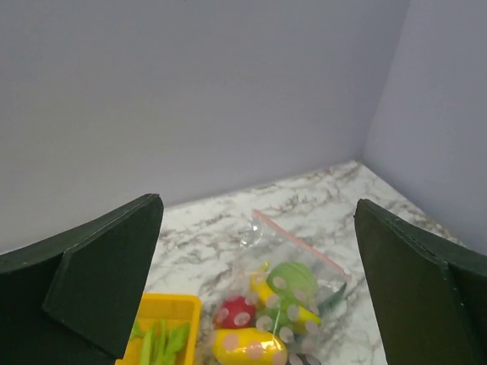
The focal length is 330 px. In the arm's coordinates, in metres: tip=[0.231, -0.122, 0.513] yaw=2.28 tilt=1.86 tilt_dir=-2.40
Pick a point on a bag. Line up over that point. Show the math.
Bag: at (271, 314)
Spot straight below the gripper: below the image
Gap right in the image ≈ 0.055 m
Gap up in the image ≈ 0.196 m
Image right, in the arm's axes = (cos(yaw), sin(yaw)) = (cos(2.28), sin(2.28)) = (-0.651, 0.759)
Image up, in the arm's axes = (-sin(yaw), cos(yaw)) = (-0.759, -0.651)
Move = gap right × image right + gap up × image up = 0.055 × (-0.651, 0.759) + 0.196 × (-0.759, -0.651) = (-0.185, -0.086) m
Target = tip + move = (0.231, -0.122) + (-0.185, -0.086) = (0.046, -0.208) m
Length of the move = √((-0.185)² + (-0.086)²) = 0.204 m
Already lined up (within 0.02 m)? 0.204 ≥ 0.02, so no
